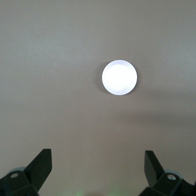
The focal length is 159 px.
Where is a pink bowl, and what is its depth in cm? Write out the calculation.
Location: (119, 77)
Opposite edges: (101, 77), (137, 77)
Apparent span = 137 - 101 = 36 px
Real span ≈ 12.4 cm
Distance = focal length · real span / apparent span = 159 · 12.4 / 36 = 54.8 cm
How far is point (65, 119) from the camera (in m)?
0.623
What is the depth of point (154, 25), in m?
0.550
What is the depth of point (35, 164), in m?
0.122
